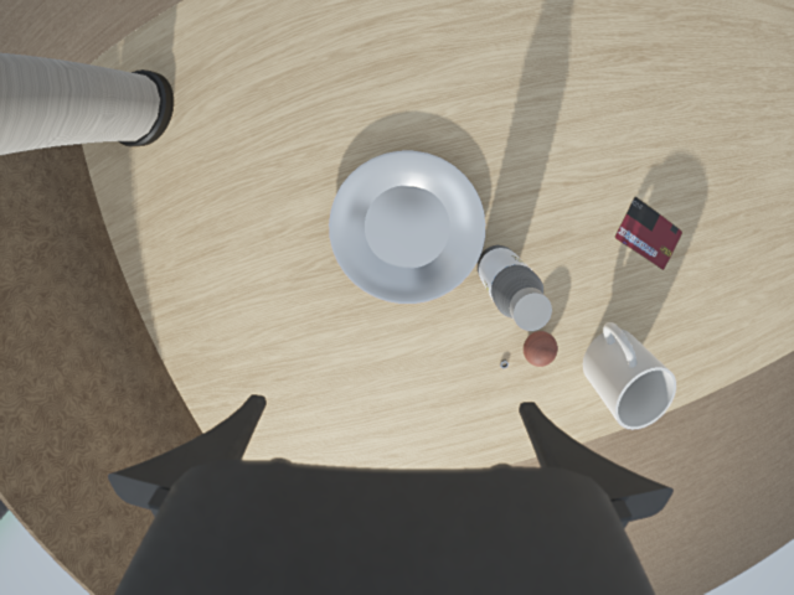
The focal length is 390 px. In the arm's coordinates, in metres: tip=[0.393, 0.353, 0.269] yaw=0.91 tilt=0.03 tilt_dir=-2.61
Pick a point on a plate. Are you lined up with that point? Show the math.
Plate: at (407, 227)
Where the gripper would land: (406, 228)
Offset right in the picture ≈ 0.002 m
Offset up in the picture ≈ 0.001 m
Picture right, in the arm's axes = (cos(yaw), sin(yaw)) = (cos(0.91), sin(0.91)) = (0.614, 0.790)
Picture up, in the arm's axes = (-sin(yaw), cos(yaw)) = (-0.790, 0.614)
Move = offset right × picture right + offset up × picture up = 0.002 × (0.614, 0.790) + 0.001 × (-0.790, 0.614) = (0.000, 0.002) m
Target = tip + move = (0.393, 0.353) + (0.000, 0.002) = (0.393, 0.355) m
Distance to move = √(0.000² + 0.002²) = 0.002 m
Lined up (within 0.02 m)? 0.002 < 0.02, so yes
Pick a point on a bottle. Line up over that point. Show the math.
Bottle: at (514, 288)
Where the gripper would land: (406, 228)
Offset right in the picture ≈ 0.086 m
Offset up in the picture ≈ -0.024 m
Picture right, in the arm's axes = (cos(yaw), sin(yaw)) = (cos(0.91), sin(0.91)) = (0.614, 0.790)
Picture up, in the arm's axes = (-sin(yaw), cos(yaw)) = (-0.790, 0.614)
Move = offset right × picture right + offset up × picture up = 0.086 × (0.614, 0.790) + (-0.024) × (-0.790, 0.614) = (0.072, 0.053) m
Target = tip + move = (0.393, 0.353) + (0.072, 0.053) = (0.465, 0.406) m
Distance to move = √(0.072² + 0.053²) = 0.089 m
Lined up already (within 0.02 m)? 0.089 ≥ 0.02, so no
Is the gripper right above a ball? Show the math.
Ball: at (540, 348)
Where the gripper would land: (406, 228)
Offset right in the picture ≈ 0.145 m
Offset up in the picture ≈ -0.114 m
Picture right, in the arm's axes = (cos(yaw), sin(yaw)) = (cos(0.91), sin(0.91)) = (0.614, 0.790)
Picture up, in the arm's axes = (-sin(yaw), cos(yaw)) = (-0.790, 0.614)
Move = offset right × picture right + offset up × picture up = 0.145 × (0.614, 0.790) + (-0.114) × (-0.790, 0.614) = (0.179, 0.045) m
Target = tip + move = (0.393, 0.353) + (0.179, 0.045) = (0.572, 0.398) m
Distance to move = √(0.179² + 0.045²) = 0.185 m
Lined up (within 0.02 m)? 0.185 ≥ 0.02, so no
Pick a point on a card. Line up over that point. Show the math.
Card: at (648, 233)
Where the gripper would land: (406, 228)
Offset right in the picture ≈ 0.275 m
Offset up in the picture ≈ 0.014 m
Picture right, in the arm's axes = (cos(yaw), sin(yaw)) = (cos(0.91), sin(0.91)) = (0.614, 0.790)
Picture up, in the arm's axes = (-sin(yaw), cos(yaw)) = (-0.790, 0.614)
Move = offset right × picture right + offset up × picture up = 0.275 × (0.614, 0.790) + 0.014 × (-0.790, 0.614) = (0.158, 0.226) m
Target = tip + move = (0.393, 0.353) + (0.158, 0.226) = (0.551, 0.579) m
Distance to move = √(0.158² + 0.226²) = 0.276 m
Lined up already (within 0.02 m)? 0.276 ≥ 0.02, so no
